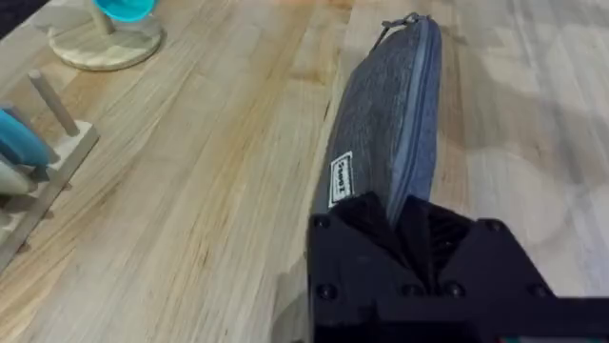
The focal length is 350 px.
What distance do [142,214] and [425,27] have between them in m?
0.250

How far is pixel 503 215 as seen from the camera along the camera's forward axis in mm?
289

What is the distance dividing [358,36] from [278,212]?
0.825 feet

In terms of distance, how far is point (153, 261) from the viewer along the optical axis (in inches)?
9.12

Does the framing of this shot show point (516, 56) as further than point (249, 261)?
Yes

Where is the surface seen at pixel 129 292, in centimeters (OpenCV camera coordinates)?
(-10.9, 7.4, 21.9)

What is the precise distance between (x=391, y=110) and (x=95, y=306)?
222 millimetres

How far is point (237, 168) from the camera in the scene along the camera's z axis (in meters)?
0.282

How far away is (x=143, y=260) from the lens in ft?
0.759

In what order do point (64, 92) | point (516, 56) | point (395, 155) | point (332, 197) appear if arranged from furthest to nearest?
point (516, 56) → point (64, 92) → point (332, 197) → point (395, 155)

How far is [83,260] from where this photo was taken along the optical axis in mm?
226

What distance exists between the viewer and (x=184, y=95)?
0.318 m

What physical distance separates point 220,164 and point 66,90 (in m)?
0.157

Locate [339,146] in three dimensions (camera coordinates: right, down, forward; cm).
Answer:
(2.7, -2.1, 25.0)

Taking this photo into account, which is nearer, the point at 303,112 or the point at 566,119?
the point at 303,112

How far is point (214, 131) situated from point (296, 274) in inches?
5.61

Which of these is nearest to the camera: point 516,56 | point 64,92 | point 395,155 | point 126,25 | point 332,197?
point 395,155

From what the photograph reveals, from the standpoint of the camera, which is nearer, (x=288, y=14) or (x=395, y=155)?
(x=395, y=155)

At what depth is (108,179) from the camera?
10.27 inches

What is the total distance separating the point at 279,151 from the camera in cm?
29.7

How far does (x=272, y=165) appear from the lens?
0.288 metres

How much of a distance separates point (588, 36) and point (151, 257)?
60.3 cm

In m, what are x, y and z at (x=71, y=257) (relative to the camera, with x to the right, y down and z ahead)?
(-0.150, 0.054, 0.226)
